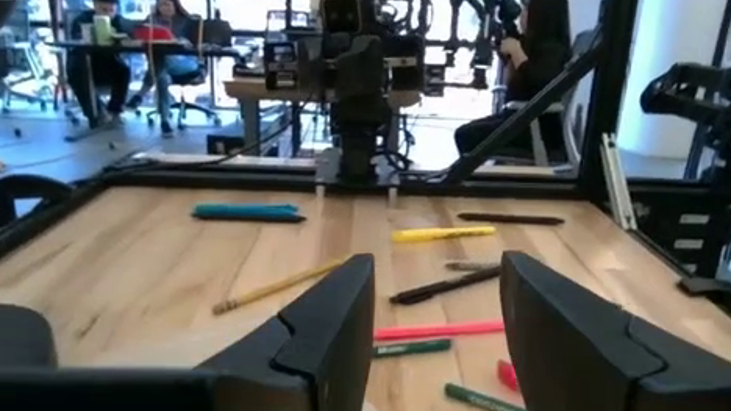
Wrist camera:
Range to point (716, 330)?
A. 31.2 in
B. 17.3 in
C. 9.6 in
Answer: B. 17.3 in
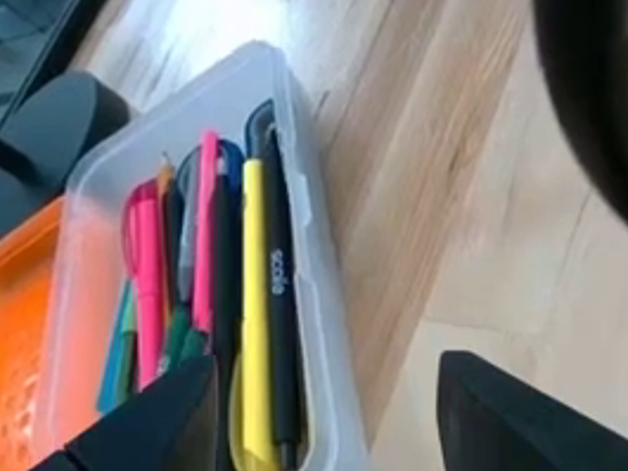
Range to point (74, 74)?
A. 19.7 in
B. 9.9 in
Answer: A. 19.7 in
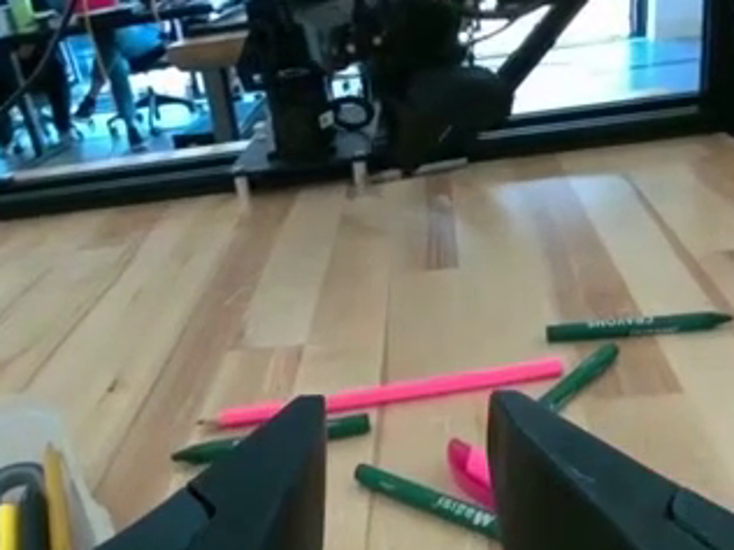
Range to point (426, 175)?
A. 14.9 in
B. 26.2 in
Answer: B. 26.2 in
